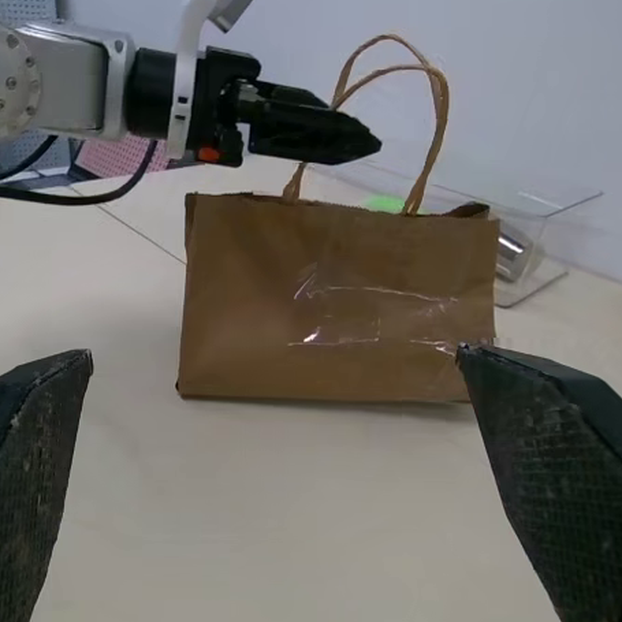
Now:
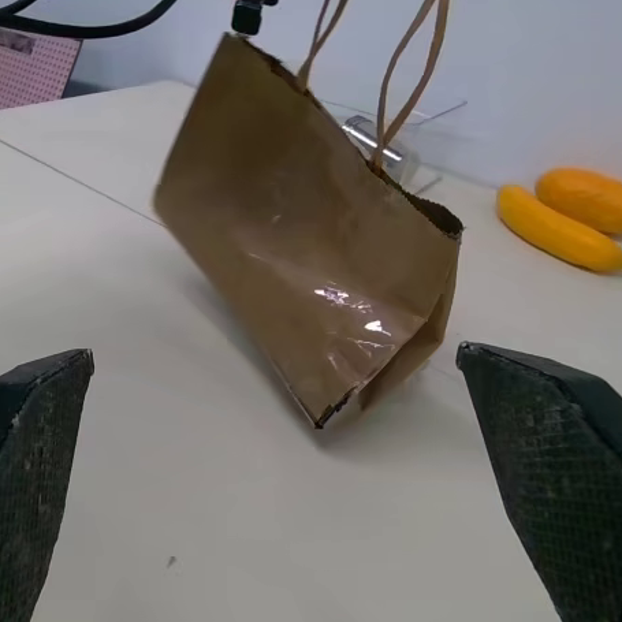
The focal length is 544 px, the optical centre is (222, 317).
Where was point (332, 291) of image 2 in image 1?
moved
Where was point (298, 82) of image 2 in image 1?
moved
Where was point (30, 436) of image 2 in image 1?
on the gripper
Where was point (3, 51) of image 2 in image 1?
hidden
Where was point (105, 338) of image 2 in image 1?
[169, 434]
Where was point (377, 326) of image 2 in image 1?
hidden
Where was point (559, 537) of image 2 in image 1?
on the gripper
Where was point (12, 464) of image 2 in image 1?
on the gripper
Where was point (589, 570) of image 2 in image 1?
on the gripper
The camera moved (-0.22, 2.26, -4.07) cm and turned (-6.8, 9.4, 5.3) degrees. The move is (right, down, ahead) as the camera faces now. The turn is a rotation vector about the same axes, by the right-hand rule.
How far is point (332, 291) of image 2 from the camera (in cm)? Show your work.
Match in image 1: it moved, so can't triangulate
Estimated depth: about 30.0 cm
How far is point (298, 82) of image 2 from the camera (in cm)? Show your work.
Match in image 1: it moved, so can't triangulate
Estimated depth: about 29.4 cm
